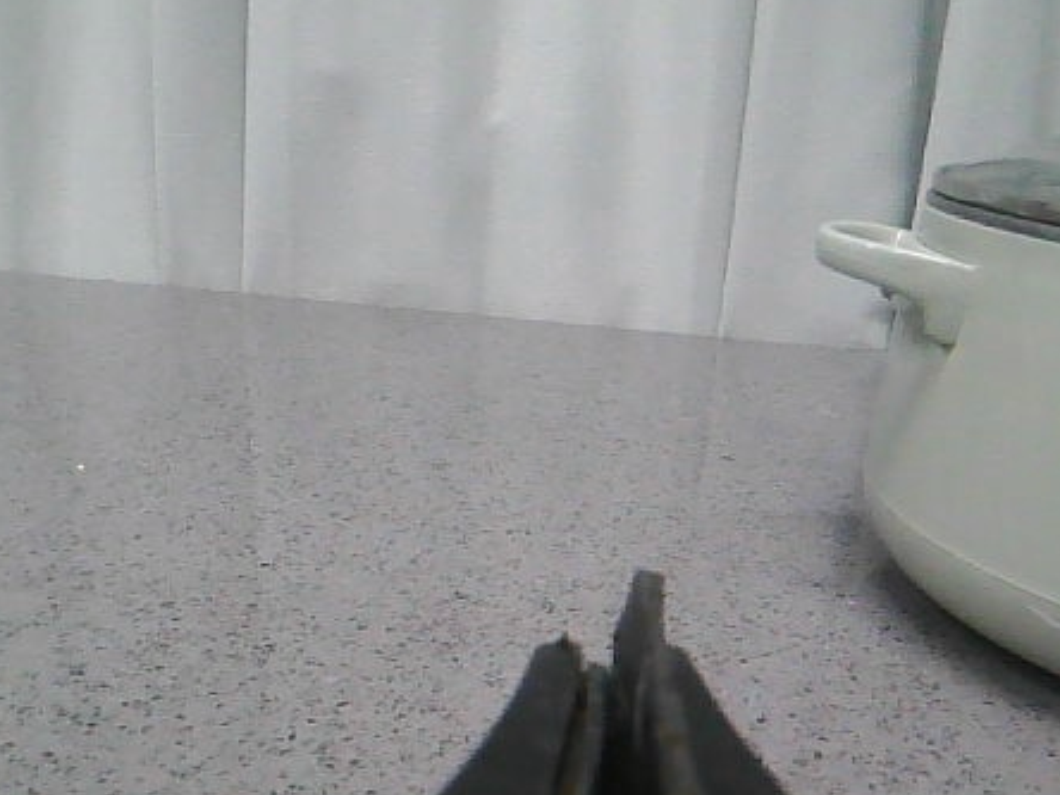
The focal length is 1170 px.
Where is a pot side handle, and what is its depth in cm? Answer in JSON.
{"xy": [884, 254], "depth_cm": 34.7}
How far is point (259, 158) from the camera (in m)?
0.739
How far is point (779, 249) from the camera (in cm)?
76.6
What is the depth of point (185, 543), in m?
0.399
